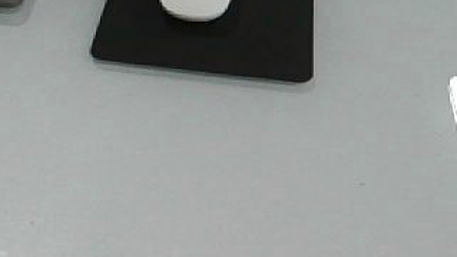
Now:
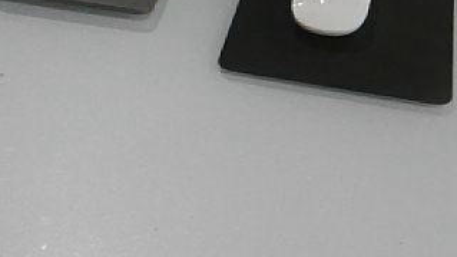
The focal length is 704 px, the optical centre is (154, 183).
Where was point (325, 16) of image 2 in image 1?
[191, 2]
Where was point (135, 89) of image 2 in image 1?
[7, 84]
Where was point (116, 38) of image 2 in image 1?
out of view
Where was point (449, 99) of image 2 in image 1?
[310, 77]
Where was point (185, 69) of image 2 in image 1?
[58, 61]
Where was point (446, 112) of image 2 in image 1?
[307, 89]
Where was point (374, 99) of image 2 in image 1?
[241, 81]
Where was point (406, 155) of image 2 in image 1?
[271, 132]
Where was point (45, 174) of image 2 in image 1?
out of view
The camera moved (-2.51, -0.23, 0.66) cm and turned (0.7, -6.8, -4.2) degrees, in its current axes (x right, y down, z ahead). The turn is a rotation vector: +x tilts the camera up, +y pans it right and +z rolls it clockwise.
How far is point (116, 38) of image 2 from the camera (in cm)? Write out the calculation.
Same point in image 1: out of view, so can't triangulate
Depth by eye: about 54.4 cm
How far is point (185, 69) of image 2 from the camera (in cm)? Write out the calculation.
Same point in image 1: (58, 61)
Lens distortion: small
Without the rotation = (58, 61) rotated by (-0.7, 6.8, 4.2) degrees = (151, 67)
Shift in x = 151 - 185 = -34 px
Pixels from centre = 151 - 154 = -3 px
Depth = (focal length * move right - pixels from centre * move ahead) / shift = (704 * (-2.51) - (-3) * 0.66) / (-34) = (-1767.04 - (-1.98)) / (-34) = -1765.06 / (-34) = 51.9 cm
